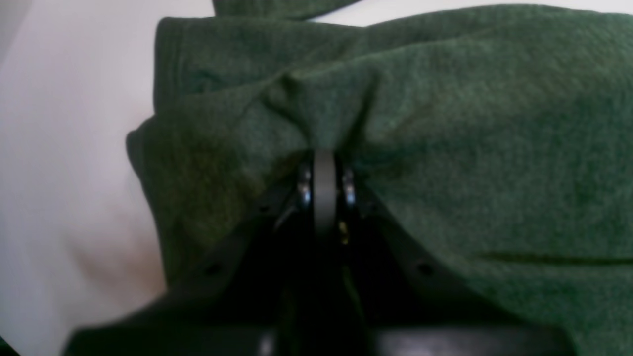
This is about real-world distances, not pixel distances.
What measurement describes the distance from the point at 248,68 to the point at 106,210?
153mm

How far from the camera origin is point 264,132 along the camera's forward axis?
139mm

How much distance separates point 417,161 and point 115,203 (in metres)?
0.210

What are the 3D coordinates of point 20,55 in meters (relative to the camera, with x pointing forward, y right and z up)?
(0.235, -0.272, 0.113)

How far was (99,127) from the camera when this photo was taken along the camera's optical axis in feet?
0.677

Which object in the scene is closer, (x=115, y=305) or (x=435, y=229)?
(x=435, y=229)

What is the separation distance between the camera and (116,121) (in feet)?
0.659

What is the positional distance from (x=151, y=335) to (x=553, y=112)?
145mm

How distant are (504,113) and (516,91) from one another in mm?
12

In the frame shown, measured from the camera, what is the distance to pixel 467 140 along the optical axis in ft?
0.374

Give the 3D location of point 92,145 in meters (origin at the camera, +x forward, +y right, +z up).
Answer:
(0.207, -0.179, 0.028)

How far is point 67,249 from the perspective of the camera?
20.4 cm

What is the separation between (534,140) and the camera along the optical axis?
0.360ft

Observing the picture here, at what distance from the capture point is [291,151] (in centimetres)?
13.8

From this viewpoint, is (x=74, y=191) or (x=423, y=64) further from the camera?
(x=74, y=191)

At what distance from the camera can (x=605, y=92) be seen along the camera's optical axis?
10.2 centimetres

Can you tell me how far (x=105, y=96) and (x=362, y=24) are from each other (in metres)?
0.199

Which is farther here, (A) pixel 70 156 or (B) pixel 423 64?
(A) pixel 70 156

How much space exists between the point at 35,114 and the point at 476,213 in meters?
0.339

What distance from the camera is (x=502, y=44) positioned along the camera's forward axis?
12.0cm

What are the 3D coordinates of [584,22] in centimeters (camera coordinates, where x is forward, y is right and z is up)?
(11.3, 11.3, 6.8)
